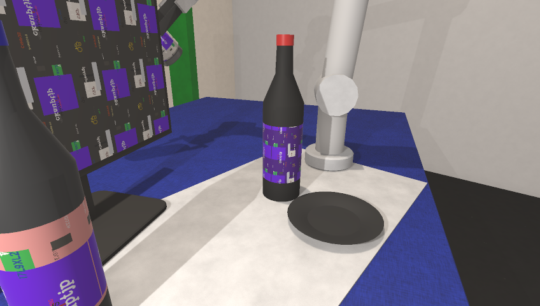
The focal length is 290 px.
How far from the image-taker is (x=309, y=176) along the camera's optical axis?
2.183 feet

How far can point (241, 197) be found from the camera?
569 millimetres

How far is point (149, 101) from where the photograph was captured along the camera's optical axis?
572mm

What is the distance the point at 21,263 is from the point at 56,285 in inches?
1.39

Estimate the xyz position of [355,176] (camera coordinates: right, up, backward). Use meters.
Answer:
(0.200, -0.054, -0.668)

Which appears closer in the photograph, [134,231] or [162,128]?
[134,231]

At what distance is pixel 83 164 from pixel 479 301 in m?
1.86

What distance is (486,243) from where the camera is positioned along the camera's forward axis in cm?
190.2

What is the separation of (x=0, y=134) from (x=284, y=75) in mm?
380

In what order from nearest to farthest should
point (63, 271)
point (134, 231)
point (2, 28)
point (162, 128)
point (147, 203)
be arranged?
point (2, 28) < point (63, 271) < point (134, 231) < point (147, 203) < point (162, 128)

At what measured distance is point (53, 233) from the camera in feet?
0.77

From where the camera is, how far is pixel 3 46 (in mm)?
208

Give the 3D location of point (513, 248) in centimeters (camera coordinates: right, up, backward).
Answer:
(157.4, -61.9, -185.1)

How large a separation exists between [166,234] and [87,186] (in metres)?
0.15

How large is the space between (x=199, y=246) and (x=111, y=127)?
0.25m

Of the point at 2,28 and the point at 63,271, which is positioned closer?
the point at 2,28

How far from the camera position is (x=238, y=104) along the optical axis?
143.7cm

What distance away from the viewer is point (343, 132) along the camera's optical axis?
691 millimetres

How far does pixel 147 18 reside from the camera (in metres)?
0.54

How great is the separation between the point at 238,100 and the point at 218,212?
3.622 feet

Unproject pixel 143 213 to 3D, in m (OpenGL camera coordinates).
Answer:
(-0.219, -0.105, -0.495)

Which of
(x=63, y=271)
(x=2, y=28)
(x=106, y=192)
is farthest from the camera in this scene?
(x=106, y=192)
